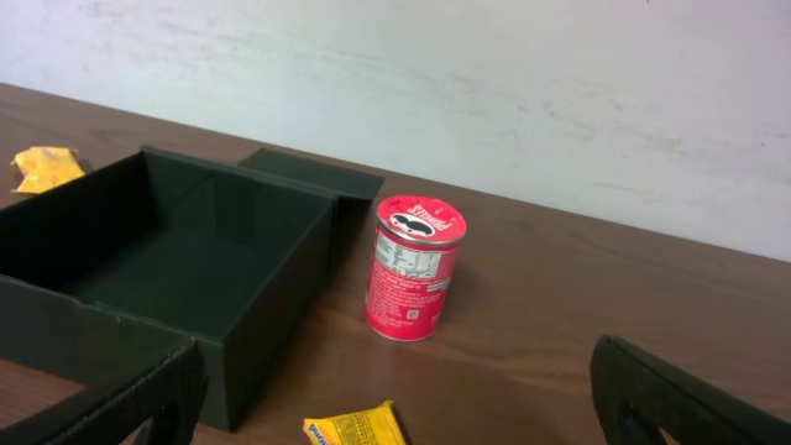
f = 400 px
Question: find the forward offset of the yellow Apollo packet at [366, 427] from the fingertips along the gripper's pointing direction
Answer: around 9 cm

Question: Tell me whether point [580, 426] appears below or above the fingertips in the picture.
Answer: below

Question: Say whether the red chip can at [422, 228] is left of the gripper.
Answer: nope

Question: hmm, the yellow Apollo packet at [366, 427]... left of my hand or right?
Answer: left

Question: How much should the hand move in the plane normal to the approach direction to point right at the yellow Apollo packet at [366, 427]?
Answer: 2 cm to the left and 13 cm down

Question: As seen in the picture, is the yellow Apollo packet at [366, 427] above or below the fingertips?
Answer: below

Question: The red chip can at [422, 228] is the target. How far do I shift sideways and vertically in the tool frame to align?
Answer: 2 cm to the right and 6 cm down

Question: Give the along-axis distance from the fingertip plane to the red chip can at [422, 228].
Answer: around 20 cm

